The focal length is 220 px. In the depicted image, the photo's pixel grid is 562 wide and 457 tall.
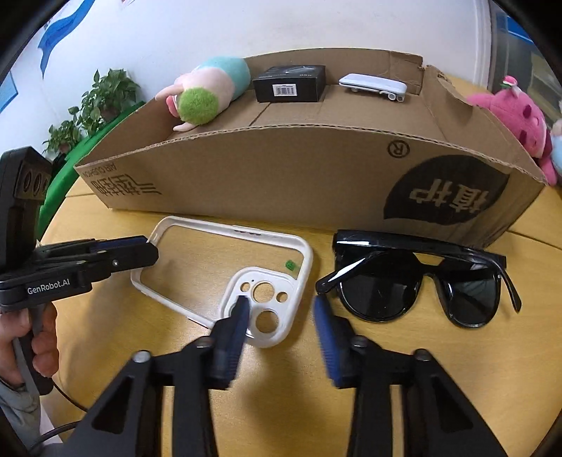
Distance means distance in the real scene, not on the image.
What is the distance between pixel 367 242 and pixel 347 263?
17 millimetres

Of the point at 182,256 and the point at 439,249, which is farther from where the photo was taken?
the point at 182,256

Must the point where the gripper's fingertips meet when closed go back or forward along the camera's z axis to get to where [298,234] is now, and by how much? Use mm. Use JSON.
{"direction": "forward", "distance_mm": 23}

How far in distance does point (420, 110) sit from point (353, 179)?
10.49 inches

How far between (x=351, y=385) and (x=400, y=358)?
2.2cm

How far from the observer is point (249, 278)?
0.460 ft

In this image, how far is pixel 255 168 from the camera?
10.8 cm

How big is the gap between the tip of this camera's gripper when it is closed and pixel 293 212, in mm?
57

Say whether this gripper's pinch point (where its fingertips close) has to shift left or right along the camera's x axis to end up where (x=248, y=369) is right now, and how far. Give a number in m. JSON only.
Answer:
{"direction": "left", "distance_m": 0.021}

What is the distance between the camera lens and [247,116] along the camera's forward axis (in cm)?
26.9

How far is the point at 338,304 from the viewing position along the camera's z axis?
0.12 metres

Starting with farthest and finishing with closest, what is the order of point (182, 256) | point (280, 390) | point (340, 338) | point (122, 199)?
point (122, 199) → point (182, 256) → point (280, 390) → point (340, 338)

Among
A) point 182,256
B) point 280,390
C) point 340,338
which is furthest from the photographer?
point 182,256

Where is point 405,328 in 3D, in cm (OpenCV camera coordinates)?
(7.3, 5.0, 10.5)

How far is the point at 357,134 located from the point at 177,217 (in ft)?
0.55

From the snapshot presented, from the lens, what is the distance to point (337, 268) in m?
0.13

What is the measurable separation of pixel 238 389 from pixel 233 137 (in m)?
0.14

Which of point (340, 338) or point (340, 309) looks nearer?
point (340, 338)

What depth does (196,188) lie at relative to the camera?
0.453 feet

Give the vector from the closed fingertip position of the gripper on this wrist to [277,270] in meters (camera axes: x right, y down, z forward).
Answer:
(-0.004, -0.019, 0.011)

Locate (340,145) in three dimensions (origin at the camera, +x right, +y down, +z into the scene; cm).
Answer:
(2.4, -4.1, 8.1)

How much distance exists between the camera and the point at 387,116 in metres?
0.22

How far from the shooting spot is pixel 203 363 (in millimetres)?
66

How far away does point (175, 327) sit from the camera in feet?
0.43

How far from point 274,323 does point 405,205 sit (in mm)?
100

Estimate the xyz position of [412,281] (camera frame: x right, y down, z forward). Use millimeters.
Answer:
(80, 23, 113)
